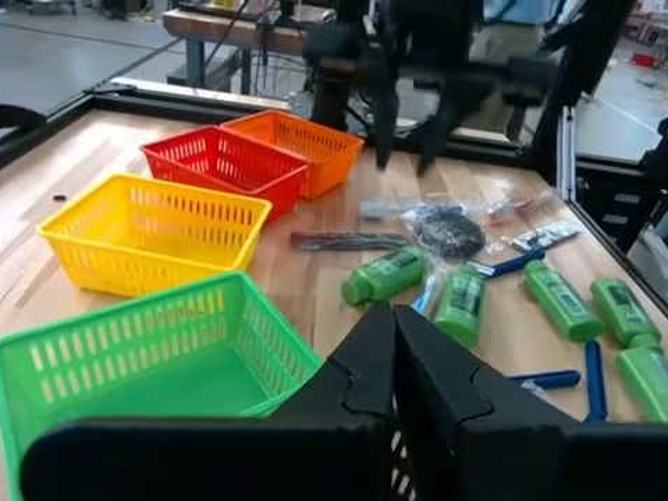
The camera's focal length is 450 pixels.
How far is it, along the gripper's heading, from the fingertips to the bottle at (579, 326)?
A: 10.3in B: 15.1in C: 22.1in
A
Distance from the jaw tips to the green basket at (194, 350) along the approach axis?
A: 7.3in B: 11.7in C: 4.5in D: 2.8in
A
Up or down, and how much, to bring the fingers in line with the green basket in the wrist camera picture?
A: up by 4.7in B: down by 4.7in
B
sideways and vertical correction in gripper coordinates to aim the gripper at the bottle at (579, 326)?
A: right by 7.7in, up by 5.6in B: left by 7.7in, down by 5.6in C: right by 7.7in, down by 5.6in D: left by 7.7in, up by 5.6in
C
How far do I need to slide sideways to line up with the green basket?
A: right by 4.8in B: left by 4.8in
B
